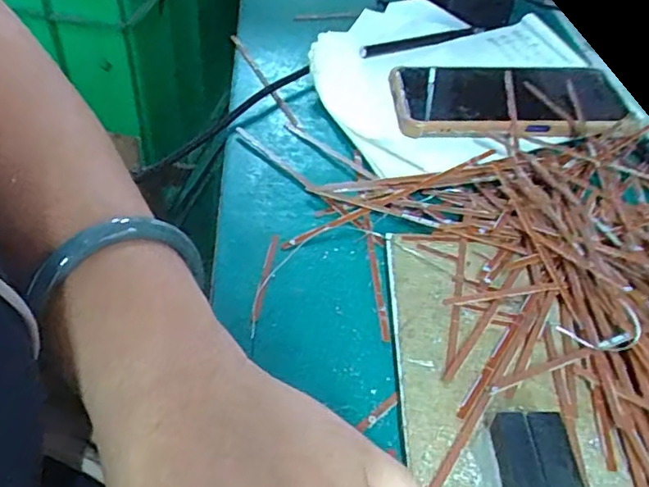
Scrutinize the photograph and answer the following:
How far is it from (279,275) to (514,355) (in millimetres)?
124

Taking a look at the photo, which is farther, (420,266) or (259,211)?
(259,211)

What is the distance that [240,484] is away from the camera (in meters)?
0.176

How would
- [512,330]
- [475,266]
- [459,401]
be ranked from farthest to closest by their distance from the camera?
[475,266]
[512,330]
[459,401]

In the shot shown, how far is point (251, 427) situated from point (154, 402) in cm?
3.4

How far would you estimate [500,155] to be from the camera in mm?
372

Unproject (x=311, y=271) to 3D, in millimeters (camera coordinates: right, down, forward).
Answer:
(-7, 15, 313)

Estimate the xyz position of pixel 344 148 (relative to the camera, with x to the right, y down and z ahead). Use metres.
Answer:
(0.013, -0.063, 0.391)

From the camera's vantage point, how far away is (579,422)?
24.8 cm

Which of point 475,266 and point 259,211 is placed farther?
point 259,211

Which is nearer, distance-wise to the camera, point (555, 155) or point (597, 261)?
point (597, 261)

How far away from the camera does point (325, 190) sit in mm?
357

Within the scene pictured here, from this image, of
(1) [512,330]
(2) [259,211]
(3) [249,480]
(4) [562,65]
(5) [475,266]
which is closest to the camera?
(3) [249,480]

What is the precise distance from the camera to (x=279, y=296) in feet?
0.989

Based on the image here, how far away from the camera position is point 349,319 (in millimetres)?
294

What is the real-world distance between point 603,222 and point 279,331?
18.5cm

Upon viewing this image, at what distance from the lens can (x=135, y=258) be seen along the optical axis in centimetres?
22.4

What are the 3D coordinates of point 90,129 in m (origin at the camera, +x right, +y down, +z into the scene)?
(-0.112, -0.055, 0.283)

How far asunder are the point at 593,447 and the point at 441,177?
17.7 centimetres

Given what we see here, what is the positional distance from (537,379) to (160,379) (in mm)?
161

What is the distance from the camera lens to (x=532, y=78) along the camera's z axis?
428 millimetres

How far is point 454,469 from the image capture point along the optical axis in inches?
9.11
